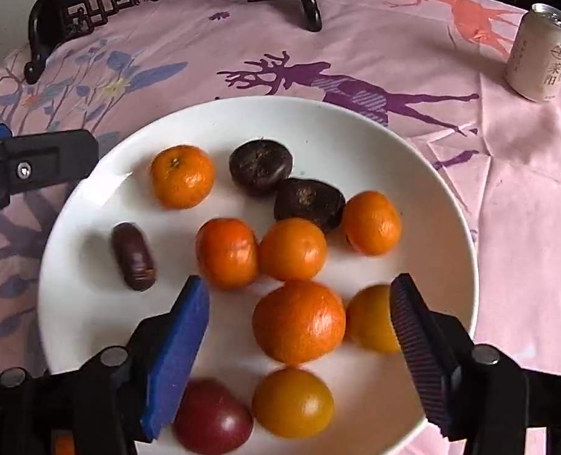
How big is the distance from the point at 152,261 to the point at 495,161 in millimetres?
249

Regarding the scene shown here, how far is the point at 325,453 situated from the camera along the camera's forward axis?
0.155 metres

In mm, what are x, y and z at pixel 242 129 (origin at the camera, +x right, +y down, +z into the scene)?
(-28, -71, 267)

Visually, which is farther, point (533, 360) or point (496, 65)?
point (496, 65)

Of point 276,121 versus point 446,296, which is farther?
point 276,121

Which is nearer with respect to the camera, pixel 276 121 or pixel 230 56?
pixel 276 121

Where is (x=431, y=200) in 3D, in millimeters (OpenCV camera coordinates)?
(92, -15, 216)

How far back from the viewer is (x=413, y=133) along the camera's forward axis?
27.8cm

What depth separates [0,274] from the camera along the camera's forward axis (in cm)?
23.7

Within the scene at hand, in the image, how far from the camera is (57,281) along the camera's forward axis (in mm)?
202

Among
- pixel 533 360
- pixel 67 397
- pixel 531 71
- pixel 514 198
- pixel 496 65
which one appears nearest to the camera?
pixel 67 397

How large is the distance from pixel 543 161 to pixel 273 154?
0.216 meters

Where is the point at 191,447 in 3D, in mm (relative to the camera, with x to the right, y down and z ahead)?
(-42, 102, 150)

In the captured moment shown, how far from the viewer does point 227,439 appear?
0.484 feet

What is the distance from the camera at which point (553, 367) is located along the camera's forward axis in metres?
0.173

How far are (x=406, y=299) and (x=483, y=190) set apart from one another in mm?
181

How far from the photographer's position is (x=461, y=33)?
1.213 ft

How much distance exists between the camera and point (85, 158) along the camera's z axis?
0.125m

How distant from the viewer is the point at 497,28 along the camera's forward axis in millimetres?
380

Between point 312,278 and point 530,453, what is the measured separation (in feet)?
0.546

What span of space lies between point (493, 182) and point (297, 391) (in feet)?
0.660

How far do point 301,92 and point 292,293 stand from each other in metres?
0.205

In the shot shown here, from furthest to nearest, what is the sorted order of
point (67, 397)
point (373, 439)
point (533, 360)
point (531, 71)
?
point (531, 71) → point (533, 360) → point (373, 439) → point (67, 397)
